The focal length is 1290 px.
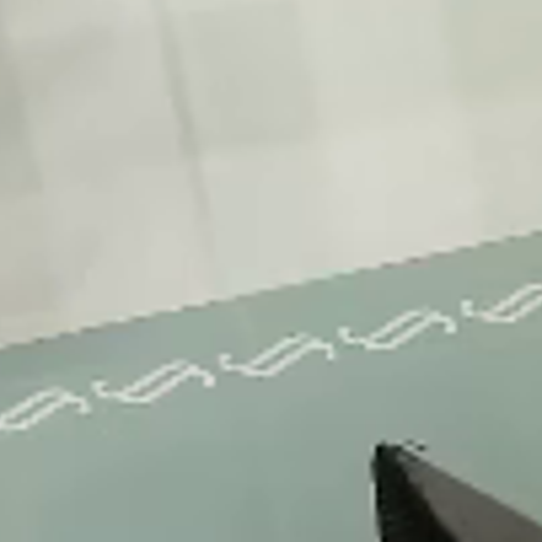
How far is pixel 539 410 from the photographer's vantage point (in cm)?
36.8

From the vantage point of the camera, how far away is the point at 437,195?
0.359 m

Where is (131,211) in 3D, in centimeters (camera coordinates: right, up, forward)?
(-3.7, 1.6, 34.5)

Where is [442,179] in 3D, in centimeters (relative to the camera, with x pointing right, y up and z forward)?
(4.7, 2.5, 35.9)

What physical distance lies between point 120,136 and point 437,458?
12.5 cm

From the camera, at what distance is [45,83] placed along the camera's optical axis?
33.9cm

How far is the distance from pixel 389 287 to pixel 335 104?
52 mm

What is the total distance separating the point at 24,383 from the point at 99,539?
4.7cm

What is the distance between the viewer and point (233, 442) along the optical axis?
353 mm

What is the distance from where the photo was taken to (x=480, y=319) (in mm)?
364

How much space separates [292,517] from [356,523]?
0.060ft

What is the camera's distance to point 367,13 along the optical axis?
35.3 centimetres

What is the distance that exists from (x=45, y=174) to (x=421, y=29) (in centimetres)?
10.9

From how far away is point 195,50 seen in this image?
0.346 meters

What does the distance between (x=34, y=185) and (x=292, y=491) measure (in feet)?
0.359

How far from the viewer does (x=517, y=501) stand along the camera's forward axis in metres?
0.368

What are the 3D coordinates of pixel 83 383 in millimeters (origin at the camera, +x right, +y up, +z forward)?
(-51, -30, 345)

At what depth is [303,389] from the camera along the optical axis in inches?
14.00
